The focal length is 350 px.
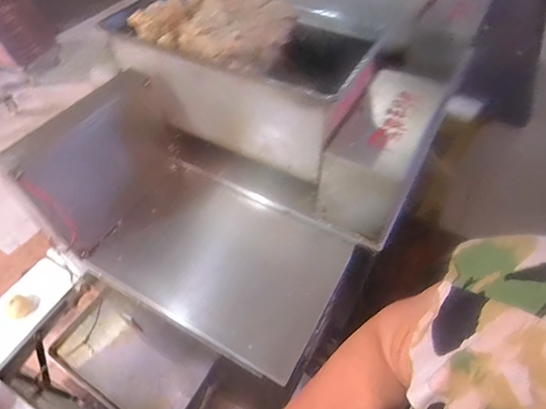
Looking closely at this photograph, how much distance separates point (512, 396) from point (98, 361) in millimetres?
1646

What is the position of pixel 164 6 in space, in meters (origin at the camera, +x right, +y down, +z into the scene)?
(-0.181, -0.329, 0.588)

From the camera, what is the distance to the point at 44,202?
20.89 inches

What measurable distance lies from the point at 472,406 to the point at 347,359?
0.197 meters

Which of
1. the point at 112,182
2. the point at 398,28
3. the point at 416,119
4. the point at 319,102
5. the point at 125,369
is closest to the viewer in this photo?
the point at 319,102

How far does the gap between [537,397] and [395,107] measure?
51.2 cm

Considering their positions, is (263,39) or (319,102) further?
(263,39)

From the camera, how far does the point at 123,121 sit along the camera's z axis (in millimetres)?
706

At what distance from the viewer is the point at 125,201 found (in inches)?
29.08

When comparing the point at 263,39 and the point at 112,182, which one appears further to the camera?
the point at 112,182

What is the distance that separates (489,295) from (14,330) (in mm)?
978

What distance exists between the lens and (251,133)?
0.623 meters

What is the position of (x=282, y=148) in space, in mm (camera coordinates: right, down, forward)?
(15, -96, 609)

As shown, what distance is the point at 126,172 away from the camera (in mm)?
733

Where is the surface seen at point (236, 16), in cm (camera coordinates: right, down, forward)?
(-6.4, -32.7, 61.5)

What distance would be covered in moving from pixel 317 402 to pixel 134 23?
611 millimetres

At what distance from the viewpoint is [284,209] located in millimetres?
694

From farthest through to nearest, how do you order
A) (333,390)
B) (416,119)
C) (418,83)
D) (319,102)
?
(418,83), (416,119), (319,102), (333,390)

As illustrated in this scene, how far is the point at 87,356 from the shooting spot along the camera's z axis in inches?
59.00

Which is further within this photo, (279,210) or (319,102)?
(279,210)

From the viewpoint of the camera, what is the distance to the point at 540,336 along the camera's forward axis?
7.76 inches

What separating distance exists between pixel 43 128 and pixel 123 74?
0.178 m

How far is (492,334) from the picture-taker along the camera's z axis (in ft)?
0.710
